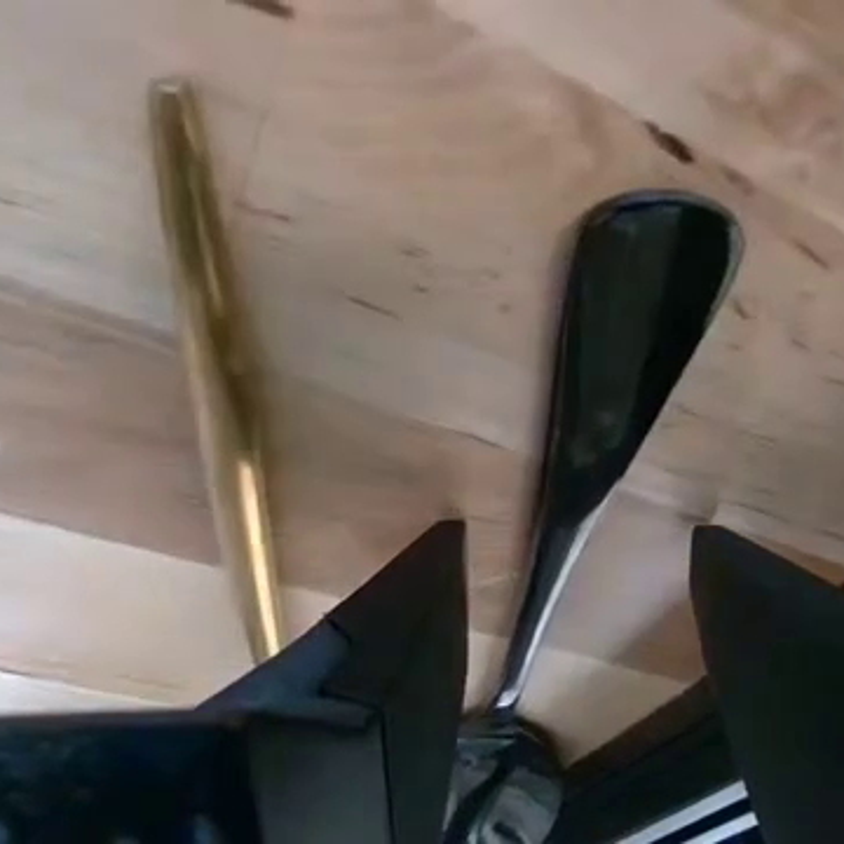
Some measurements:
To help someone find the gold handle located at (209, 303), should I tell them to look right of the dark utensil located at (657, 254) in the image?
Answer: no
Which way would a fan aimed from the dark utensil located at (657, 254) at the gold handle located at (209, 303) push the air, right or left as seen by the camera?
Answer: left
